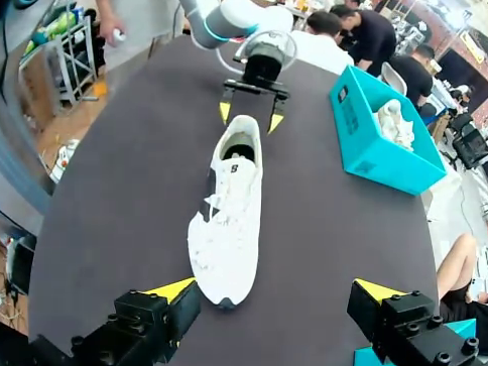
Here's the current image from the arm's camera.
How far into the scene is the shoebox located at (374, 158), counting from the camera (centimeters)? 45.0 centimeters
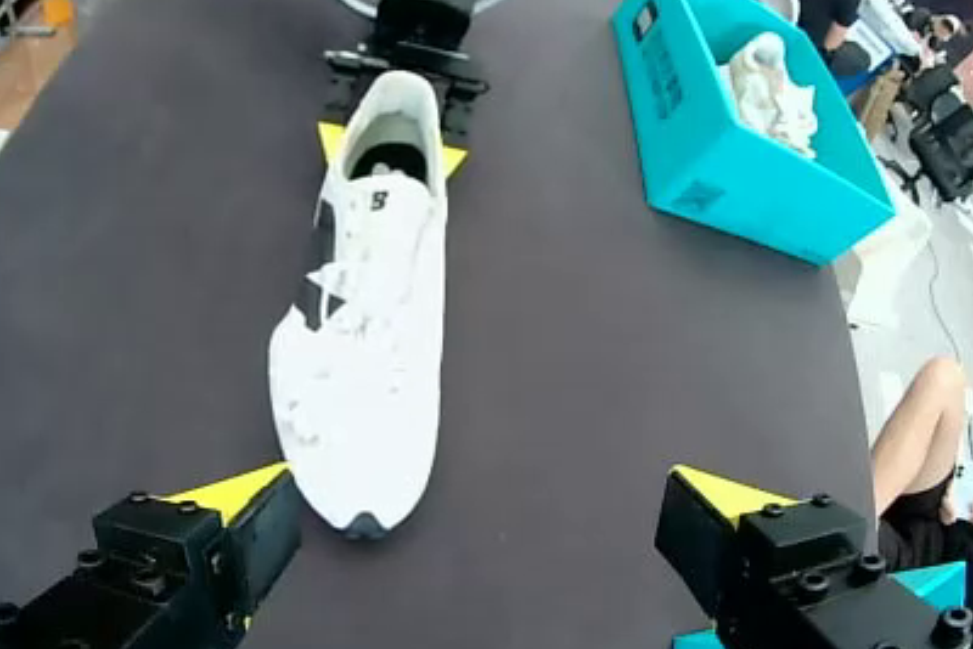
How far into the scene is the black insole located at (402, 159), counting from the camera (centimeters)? 37.0 centimeters
